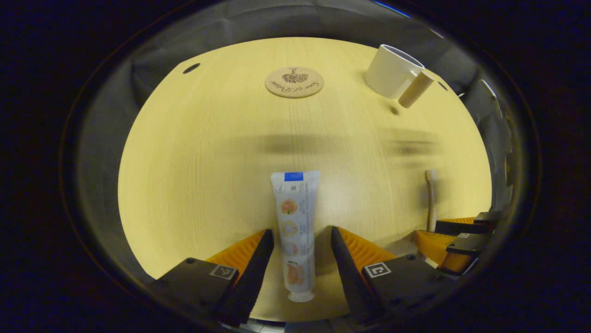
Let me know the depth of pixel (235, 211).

Seen from the camera, pixel (235, 211) lies at a depth of 5.5 in.

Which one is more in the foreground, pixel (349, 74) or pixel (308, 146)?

Between pixel (349, 74) and pixel (308, 146), the one that comes first in depth is pixel (308, 146).

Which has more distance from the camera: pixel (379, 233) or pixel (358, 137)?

Comparing pixel (379, 233) and pixel (358, 137), the more distant object is pixel (358, 137).

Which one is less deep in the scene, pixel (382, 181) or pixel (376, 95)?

In this photo, of pixel (382, 181) and pixel (376, 95), the one closer to the camera is pixel (382, 181).

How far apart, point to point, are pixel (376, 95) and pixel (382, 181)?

Going straight from pixel (376, 95) to pixel (382, 181) covers 6.3 in.

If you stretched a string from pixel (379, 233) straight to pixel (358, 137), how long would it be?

The straight-line distance between pixel (379, 233) and pixel (358, 137) is 5.2 in.

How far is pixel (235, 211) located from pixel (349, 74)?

The distance separating pixel (235, 211) and pixel (349, 74) is roughly 11.7 in.

